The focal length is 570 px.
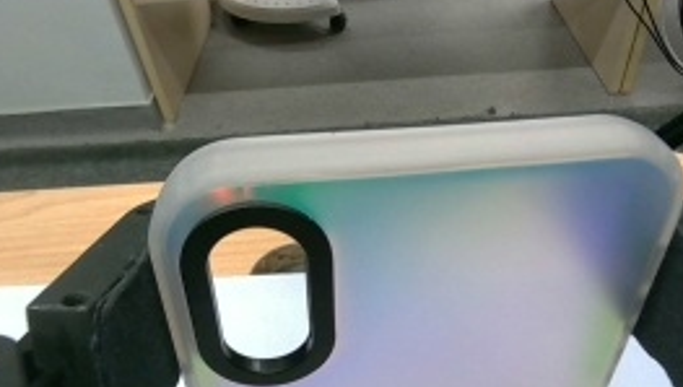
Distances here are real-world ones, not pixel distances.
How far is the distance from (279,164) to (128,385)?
34 mm

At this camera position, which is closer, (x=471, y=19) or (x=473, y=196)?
(x=473, y=196)

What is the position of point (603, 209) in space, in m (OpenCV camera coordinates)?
(0.034, 0.002, 0.072)

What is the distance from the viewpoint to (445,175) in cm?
6.8

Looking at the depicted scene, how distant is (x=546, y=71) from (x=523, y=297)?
5.240ft

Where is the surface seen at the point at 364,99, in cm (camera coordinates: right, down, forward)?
(6.4, -25.1, 151.3)

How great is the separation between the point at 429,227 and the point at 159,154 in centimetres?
144.1

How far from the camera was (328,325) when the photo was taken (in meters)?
0.08

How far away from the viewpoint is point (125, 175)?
1.39 meters

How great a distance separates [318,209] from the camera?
69 mm

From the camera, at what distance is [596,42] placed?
1505 millimetres

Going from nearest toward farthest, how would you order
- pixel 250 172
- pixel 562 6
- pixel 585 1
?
pixel 250 172
pixel 585 1
pixel 562 6

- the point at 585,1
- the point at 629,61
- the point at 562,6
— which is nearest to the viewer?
the point at 629,61

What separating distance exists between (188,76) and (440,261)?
5.496 ft

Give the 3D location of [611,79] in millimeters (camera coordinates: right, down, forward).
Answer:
(708, -300, 1442)

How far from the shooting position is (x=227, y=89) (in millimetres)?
1621

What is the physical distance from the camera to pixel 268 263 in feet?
1.02

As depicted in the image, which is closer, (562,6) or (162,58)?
(162,58)

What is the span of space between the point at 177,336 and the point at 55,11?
142.3 cm

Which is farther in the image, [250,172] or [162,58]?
[162,58]

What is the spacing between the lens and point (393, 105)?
1488mm

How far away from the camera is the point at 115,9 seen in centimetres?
128.6
